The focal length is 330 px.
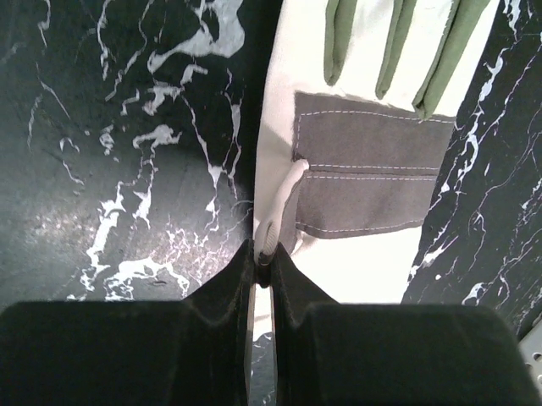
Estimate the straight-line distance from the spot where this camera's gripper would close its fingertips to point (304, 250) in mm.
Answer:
49

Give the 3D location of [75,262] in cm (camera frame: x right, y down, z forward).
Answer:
(-10.2, 3.1, 17.9)

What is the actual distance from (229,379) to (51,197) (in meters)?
0.145

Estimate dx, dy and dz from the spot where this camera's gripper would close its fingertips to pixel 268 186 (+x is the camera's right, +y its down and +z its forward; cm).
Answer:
(0.3, -2.9, 2.8)

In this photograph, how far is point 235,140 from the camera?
0.596ft

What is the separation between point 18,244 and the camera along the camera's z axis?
0.544 ft

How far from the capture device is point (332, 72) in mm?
167

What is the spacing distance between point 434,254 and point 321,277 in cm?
12.1

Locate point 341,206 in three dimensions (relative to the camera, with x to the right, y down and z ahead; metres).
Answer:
(0.045, 0.000, 0.194)

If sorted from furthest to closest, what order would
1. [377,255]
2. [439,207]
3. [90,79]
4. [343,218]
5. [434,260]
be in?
[434,260], [439,207], [377,255], [343,218], [90,79]

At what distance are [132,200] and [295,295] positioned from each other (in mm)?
123

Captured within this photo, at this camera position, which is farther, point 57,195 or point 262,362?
point 262,362

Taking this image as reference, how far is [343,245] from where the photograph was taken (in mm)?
204

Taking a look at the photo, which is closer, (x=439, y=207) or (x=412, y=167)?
(x=412, y=167)

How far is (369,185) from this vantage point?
0.649 ft

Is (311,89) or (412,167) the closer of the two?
(311,89)

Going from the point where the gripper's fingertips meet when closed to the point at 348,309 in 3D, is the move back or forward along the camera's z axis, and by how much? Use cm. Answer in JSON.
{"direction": "back", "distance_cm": 11.6}

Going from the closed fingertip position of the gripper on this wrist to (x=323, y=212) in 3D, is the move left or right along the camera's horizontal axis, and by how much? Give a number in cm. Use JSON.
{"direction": "right", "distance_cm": 3.4}

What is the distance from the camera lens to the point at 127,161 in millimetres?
168

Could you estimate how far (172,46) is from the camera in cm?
15.5

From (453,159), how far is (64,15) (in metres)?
0.246

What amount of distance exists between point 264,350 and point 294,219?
0.121 metres

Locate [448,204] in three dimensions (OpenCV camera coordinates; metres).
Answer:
(0.140, -0.001, 0.251)

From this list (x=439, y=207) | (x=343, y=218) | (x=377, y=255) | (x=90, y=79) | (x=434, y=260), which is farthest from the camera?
(x=434, y=260)

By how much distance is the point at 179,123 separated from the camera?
0.555ft

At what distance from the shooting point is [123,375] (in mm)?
30

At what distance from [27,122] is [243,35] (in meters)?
0.108
